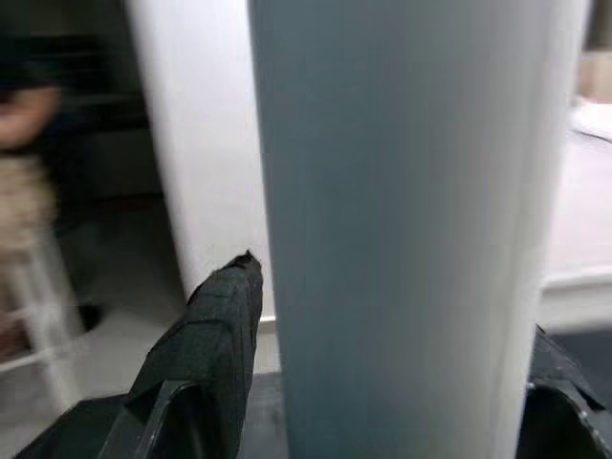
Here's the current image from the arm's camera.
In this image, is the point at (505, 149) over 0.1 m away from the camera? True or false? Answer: False.
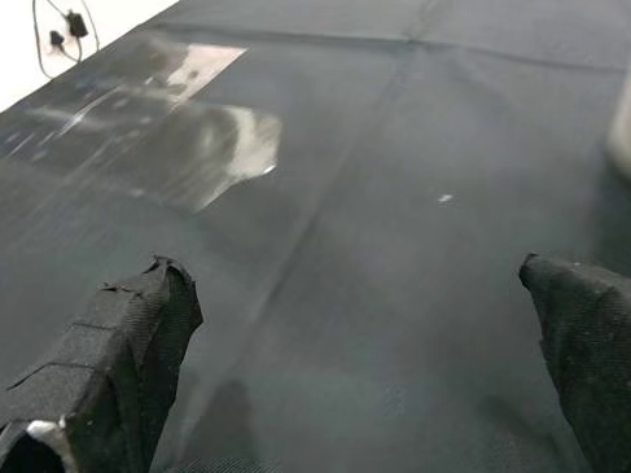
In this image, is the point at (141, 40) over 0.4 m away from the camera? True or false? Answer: False.
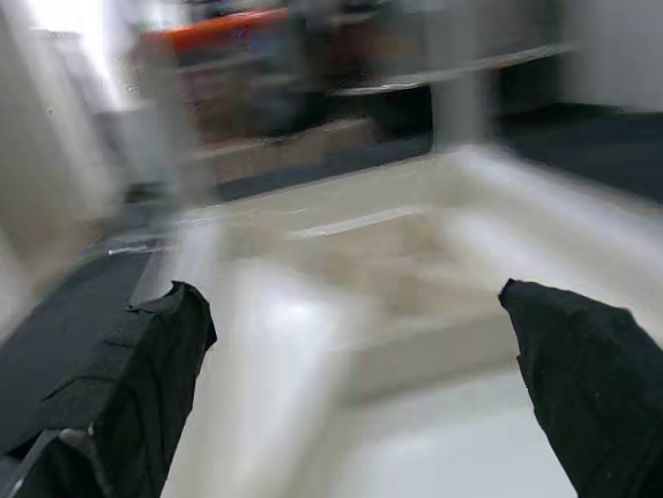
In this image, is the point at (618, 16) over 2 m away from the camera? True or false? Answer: False.
